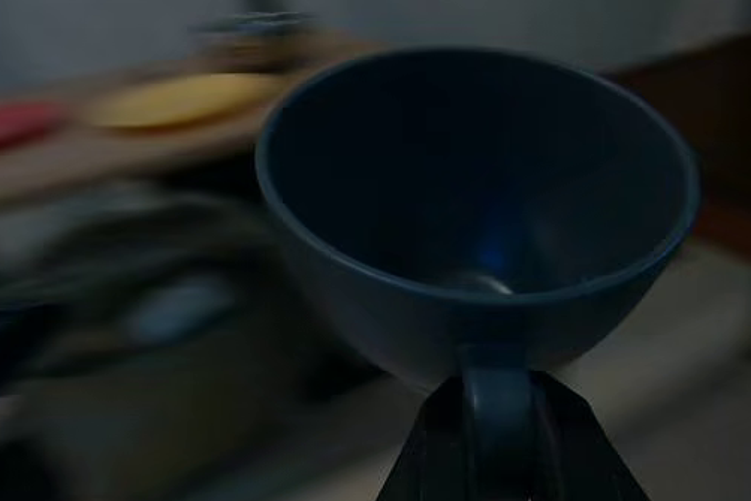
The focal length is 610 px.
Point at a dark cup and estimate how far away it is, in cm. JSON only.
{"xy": [474, 202], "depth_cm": 17.5}
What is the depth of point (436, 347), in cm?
10.9
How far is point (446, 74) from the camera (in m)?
0.153
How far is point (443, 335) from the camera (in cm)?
10.6
